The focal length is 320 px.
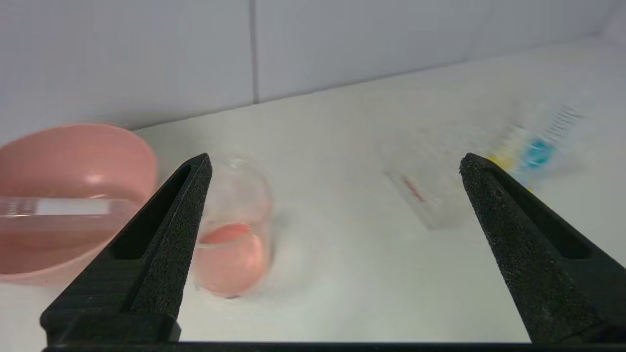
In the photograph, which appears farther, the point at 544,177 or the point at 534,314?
the point at 544,177

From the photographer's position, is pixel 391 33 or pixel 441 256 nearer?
pixel 441 256

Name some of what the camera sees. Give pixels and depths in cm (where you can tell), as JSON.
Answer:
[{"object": "bowl", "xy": [73, 162], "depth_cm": 30.6}, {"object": "beaker", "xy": [234, 230]}, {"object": "clear tube", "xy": [58, 208]}]

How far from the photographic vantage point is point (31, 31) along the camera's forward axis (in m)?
0.278

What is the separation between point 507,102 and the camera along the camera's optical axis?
1.656 ft

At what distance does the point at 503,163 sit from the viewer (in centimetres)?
34.6

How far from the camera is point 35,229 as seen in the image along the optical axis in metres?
0.258

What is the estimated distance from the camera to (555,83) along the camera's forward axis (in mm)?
554

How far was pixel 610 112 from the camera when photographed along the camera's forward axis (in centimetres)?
51.7

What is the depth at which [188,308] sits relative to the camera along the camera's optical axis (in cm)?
27.6

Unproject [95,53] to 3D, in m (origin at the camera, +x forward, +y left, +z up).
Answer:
(0.314, 0.216, 0.121)

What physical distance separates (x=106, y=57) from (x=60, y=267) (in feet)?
0.713

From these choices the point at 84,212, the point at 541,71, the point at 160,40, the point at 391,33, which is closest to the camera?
the point at 84,212

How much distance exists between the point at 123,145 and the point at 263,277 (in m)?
0.184

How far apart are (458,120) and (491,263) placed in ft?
0.738

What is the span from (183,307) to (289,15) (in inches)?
13.18

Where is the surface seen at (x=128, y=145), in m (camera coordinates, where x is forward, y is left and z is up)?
(0.297, 0.172, 0.026)

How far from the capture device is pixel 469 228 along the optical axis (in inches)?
13.81
